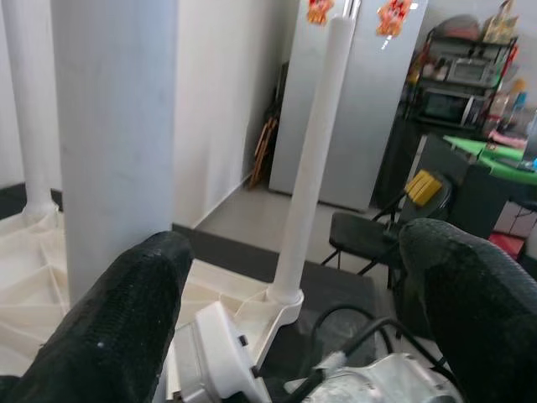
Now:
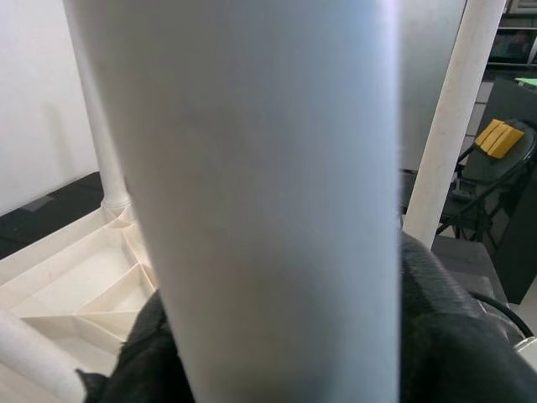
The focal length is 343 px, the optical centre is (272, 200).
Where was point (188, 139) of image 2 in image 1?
out of view
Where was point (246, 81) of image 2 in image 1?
out of view
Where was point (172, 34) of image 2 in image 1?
out of view
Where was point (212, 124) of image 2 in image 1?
out of view
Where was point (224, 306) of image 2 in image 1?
out of view
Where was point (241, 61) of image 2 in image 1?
out of view
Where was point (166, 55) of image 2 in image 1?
out of view
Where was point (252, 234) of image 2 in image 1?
out of view
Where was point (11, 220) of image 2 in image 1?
out of view
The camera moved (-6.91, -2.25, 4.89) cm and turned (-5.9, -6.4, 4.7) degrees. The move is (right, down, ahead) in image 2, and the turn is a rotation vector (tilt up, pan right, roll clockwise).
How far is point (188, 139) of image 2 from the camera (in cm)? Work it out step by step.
Same point in image 1: out of view, so can't triangulate
Depth ≈ 5.8 cm
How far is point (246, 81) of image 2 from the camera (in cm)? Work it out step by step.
Same point in image 1: out of view, so can't triangulate
Depth ≈ 5.3 cm
